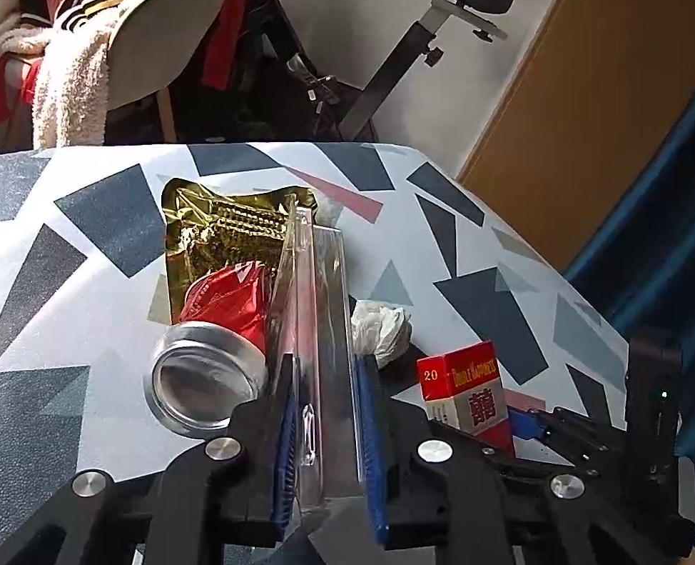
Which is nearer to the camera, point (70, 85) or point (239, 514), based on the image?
point (239, 514)

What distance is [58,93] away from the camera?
1.832 feet

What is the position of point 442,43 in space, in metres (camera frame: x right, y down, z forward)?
(0.284, -0.688, 1.126)

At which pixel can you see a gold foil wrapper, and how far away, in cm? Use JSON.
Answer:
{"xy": [222, 227], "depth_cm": 31.8}

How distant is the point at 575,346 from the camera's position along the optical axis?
0.470 m

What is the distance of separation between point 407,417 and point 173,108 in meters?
1.170

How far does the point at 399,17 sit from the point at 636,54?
0.798 metres

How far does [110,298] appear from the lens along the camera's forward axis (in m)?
0.300

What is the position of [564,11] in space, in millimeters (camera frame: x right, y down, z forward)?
(361, -430, 549)

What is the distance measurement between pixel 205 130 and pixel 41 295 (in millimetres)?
988

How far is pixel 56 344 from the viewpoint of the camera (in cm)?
25.5

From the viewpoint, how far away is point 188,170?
17.49 inches

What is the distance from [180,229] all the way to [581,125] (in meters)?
0.665

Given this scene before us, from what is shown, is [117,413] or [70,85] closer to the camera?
[117,413]

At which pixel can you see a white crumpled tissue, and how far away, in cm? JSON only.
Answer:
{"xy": [382, 328], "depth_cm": 33.0}

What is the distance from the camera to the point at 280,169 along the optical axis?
507 mm

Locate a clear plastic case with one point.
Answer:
(321, 349)

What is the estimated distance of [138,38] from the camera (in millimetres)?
605

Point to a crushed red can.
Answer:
(207, 371)

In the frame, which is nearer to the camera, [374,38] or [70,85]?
[70,85]

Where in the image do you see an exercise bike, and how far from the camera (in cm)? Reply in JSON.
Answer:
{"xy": [400, 49], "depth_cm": 96.7}

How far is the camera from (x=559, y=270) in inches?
31.57
